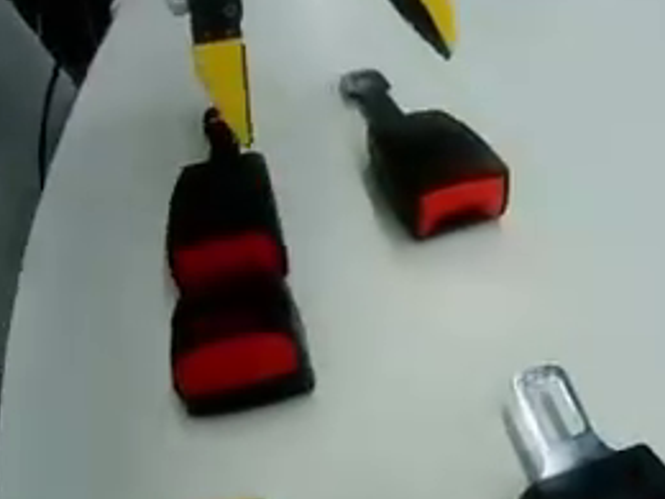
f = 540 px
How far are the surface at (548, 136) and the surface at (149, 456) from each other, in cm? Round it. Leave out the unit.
29
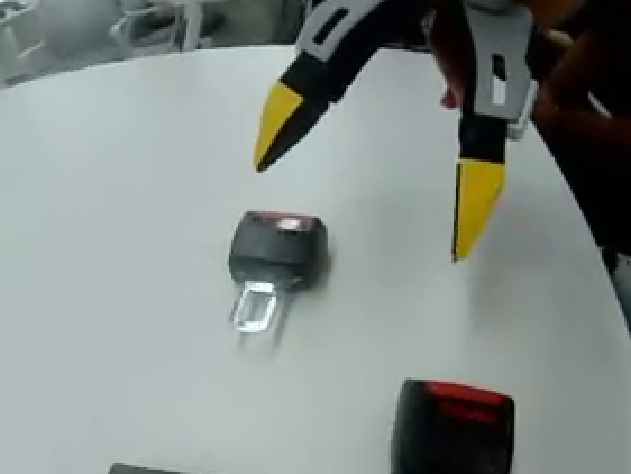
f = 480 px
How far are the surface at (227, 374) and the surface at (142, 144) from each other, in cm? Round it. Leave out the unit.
30
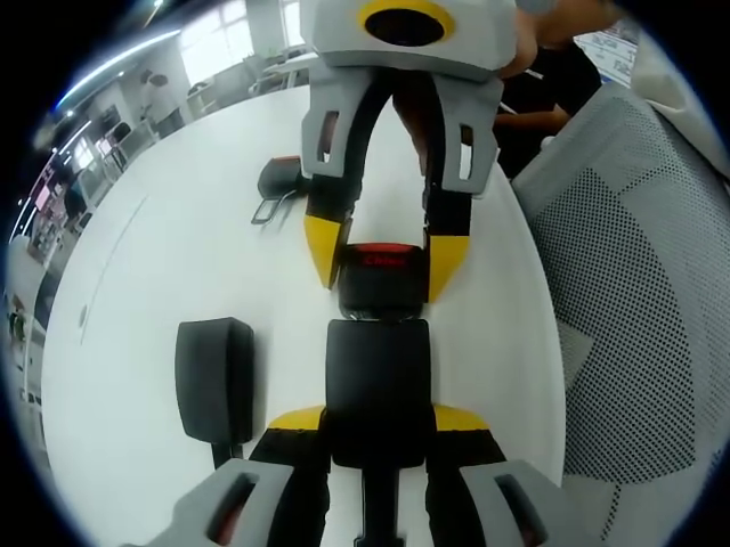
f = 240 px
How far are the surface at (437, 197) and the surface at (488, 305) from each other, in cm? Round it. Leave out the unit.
8
